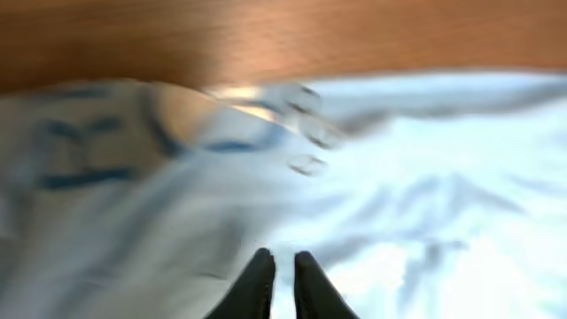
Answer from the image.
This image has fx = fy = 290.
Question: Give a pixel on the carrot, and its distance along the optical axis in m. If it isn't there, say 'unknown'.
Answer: unknown

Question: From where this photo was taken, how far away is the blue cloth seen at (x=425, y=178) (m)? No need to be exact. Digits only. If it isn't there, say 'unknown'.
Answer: 0.18

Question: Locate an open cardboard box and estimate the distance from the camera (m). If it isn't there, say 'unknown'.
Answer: unknown

